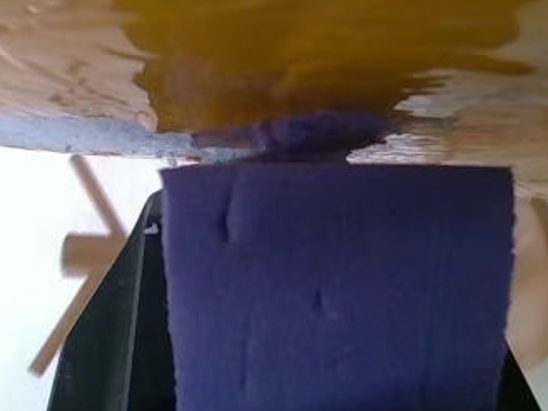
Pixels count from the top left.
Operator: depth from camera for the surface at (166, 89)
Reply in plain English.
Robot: Its depth is about 6.9 cm.
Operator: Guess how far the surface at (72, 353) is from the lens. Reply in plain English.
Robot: About 6.8 cm.
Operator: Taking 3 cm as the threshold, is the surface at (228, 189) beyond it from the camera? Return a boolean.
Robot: True
